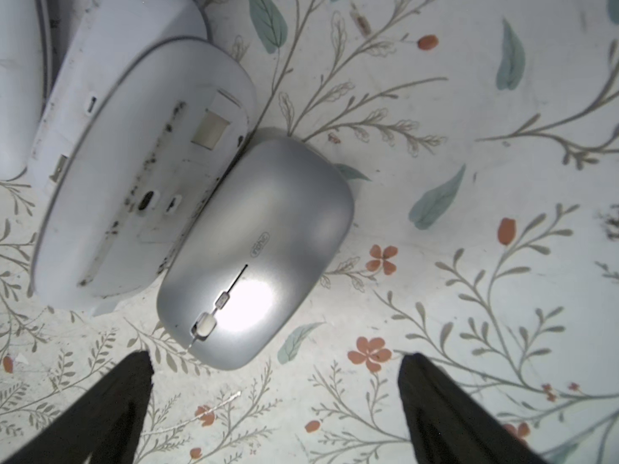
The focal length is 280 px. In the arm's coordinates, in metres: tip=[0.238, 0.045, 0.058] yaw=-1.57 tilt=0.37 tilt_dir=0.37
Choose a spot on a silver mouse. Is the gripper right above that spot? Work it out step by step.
Silver mouse: at (258, 255)
Where the gripper would land: (290, 317)
Gap right in the image ≈ -0.014 m
Gap up in the image ≈ 0.027 m
Image right, in the arm's axes = (cos(yaw), sin(yaw)) = (cos(-1.57), sin(-1.57)) = (0.001, -1.000)
Image up, in the arm's axes = (-sin(yaw), cos(yaw)) = (1.000, 0.001)
Move = gap right · image right + gap up · image up = -0.014 · (0.001, -1.000) + 0.027 · (1.000, 0.001) = (0.027, 0.014) m
Target = tip + move = (0.238, 0.045) + (0.027, 0.014) = (0.265, 0.059) m
Length of the move = √(0.027² + 0.014²) = 0.030 m
Lined up (within 0.02 m)? 0.030 ≥ 0.02, so no
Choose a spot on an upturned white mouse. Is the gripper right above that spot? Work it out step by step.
Upturned white mouse: at (130, 177)
Where the gripper would land: (290, 317)
Gap right in the image ≈ -0.051 m
Gap up in the image ≈ 0.059 m
Image right, in the arm's axes = (cos(yaw), sin(yaw)) = (cos(-1.57), sin(-1.57)) = (0.001, -1.000)
Image up, in the arm's axes = (-sin(yaw), cos(yaw)) = (1.000, 0.001)
Move = gap right · image right + gap up · image up = -0.051 · (0.001, -1.000) + 0.059 · (1.000, 0.001) = (0.059, 0.051) m
Target = tip + move = (0.238, 0.045) + (0.059, 0.051) = (0.297, 0.096) m
Length of the move = √(0.059² + 0.051²) = 0.078 m
Lined up (within 0.02 m)? 0.078 ≥ 0.02, so no
